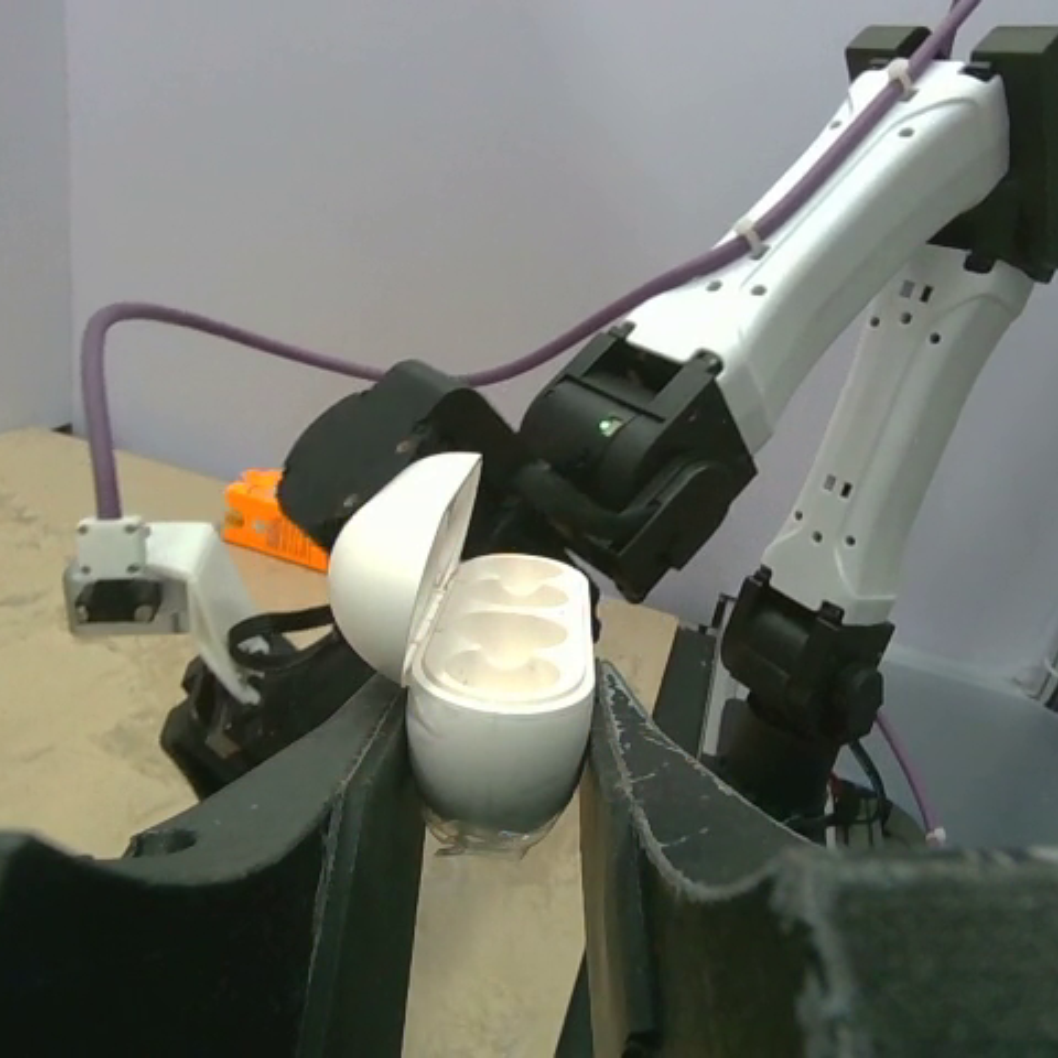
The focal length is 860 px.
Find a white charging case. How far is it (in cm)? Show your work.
Position in the image: (486, 638)
Edge pixels: (398, 477), (564, 805)
Span in pixels = sqrt((564 - 398)**2 + (805 - 477)**2) = 368 px
Actual span ~ 4.9 cm
Distance = focal length * actual span / span in pixels = 860 * 4.9 / 368 = 11.5 cm
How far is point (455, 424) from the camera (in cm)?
26.1
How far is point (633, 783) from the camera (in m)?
0.090
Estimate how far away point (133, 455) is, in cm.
87.9
